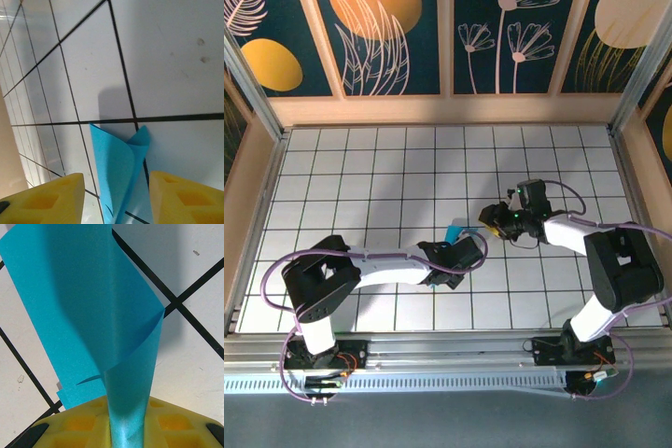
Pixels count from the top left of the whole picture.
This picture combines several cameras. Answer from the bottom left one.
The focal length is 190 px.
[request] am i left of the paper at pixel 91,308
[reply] no
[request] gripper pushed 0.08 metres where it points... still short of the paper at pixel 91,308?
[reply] no
